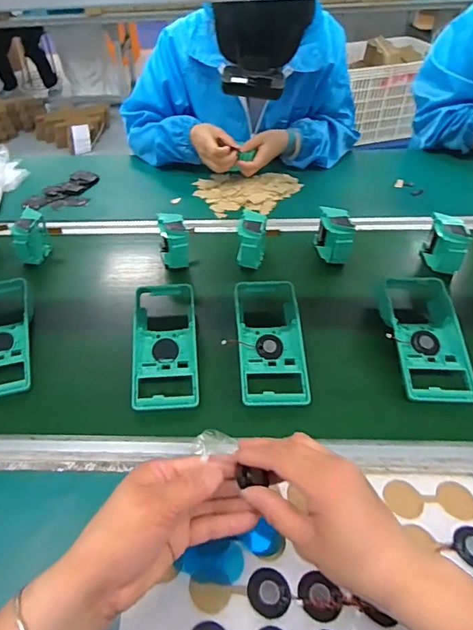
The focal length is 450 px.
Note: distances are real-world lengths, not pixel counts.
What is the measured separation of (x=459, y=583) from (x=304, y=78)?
2.928 feet

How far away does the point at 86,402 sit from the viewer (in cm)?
62.3

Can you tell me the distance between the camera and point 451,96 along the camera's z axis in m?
1.021

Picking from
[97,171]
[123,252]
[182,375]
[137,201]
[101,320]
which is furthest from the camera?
[97,171]

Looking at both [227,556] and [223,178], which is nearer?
[227,556]

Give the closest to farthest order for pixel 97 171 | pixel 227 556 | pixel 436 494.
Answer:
pixel 227 556 → pixel 436 494 → pixel 97 171

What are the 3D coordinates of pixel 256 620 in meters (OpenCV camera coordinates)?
(0.013, 0.237, 0.393)

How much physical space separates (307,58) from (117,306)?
653 millimetres

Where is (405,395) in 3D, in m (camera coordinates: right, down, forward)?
(0.202, 0.091, 0.590)

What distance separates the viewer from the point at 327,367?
0.620 metres

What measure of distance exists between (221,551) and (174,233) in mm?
451

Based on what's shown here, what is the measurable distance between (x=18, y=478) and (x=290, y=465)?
31.9 cm

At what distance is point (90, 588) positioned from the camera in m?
0.298

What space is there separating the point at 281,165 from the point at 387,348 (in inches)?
21.63

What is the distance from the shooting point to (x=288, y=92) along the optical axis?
3.035ft

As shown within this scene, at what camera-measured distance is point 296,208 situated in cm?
88.5

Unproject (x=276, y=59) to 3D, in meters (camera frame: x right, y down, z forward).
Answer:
(0.066, -0.431, 0.718)

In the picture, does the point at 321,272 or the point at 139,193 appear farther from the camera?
the point at 139,193

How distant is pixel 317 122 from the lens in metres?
0.975

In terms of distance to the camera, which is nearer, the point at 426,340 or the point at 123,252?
the point at 426,340

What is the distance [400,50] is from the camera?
241.3cm

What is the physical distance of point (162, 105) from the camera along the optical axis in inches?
38.16

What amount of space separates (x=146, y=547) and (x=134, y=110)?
97.7 cm
